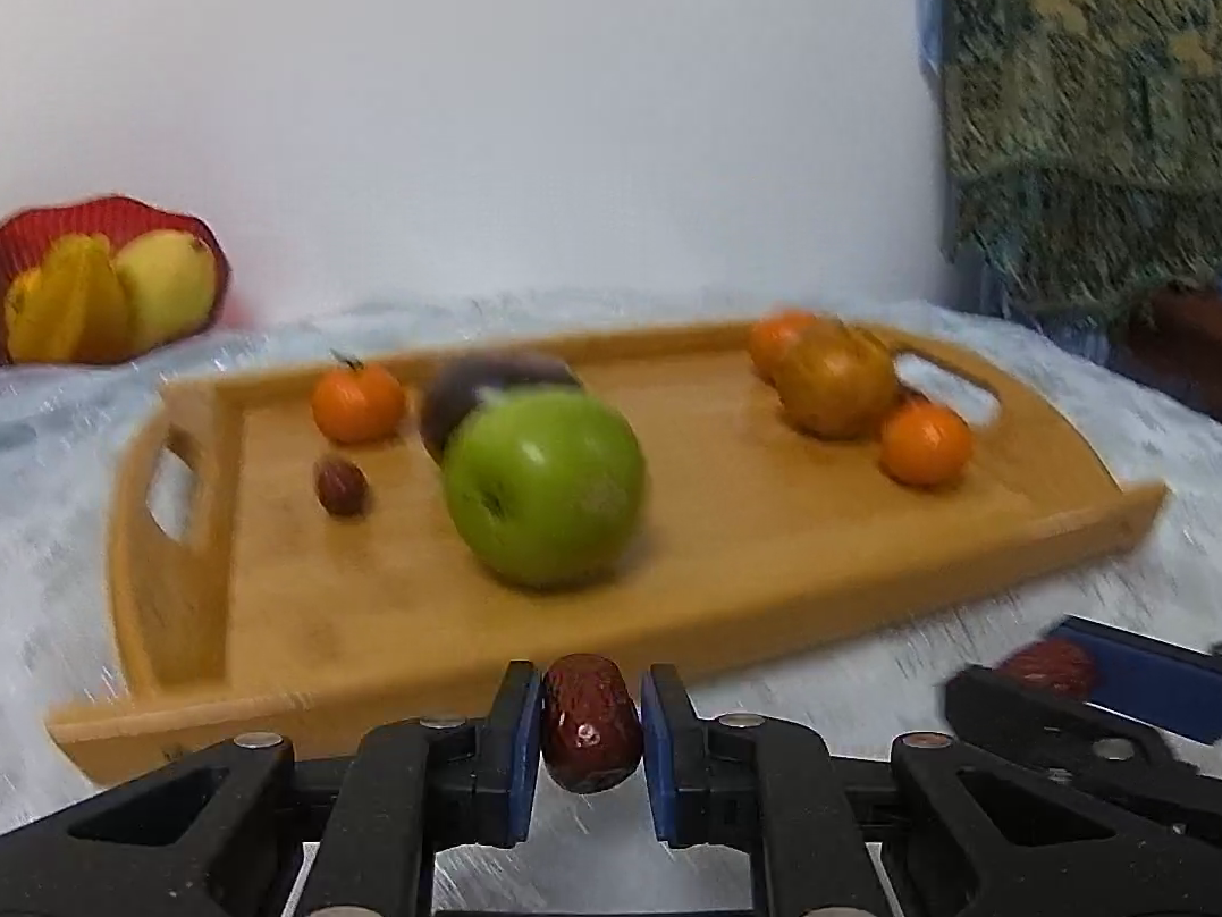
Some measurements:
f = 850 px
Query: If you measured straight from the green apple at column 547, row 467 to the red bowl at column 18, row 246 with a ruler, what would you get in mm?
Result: approx. 565 mm
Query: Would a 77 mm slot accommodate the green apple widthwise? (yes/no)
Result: yes
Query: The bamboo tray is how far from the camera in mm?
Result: approx. 242 mm
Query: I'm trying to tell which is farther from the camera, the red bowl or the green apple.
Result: the red bowl
